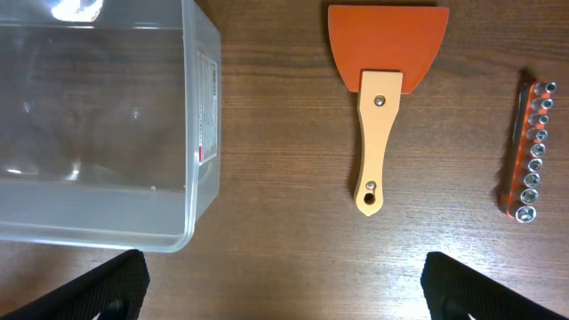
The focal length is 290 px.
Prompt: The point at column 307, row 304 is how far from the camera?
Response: Approx. 307 mm

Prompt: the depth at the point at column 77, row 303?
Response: Approx. 65 mm

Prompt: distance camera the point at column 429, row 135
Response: Approx. 267 mm

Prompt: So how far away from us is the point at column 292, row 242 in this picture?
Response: Approx. 297 mm

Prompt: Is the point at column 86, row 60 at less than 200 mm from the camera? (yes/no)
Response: No

